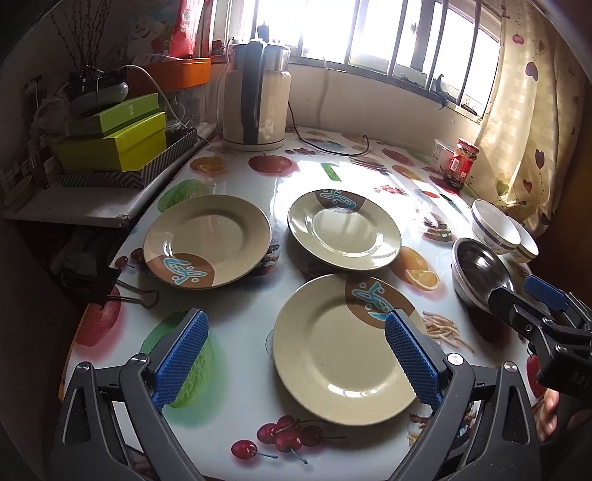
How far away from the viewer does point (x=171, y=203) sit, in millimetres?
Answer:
around 298 millimetres
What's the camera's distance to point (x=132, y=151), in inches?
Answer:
around 12.1 inches
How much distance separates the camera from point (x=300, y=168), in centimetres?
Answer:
around 40.9 centimetres
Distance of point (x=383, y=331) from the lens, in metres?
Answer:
around 0.198 metres
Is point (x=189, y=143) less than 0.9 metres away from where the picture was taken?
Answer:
yes
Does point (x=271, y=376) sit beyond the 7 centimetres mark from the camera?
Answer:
yes
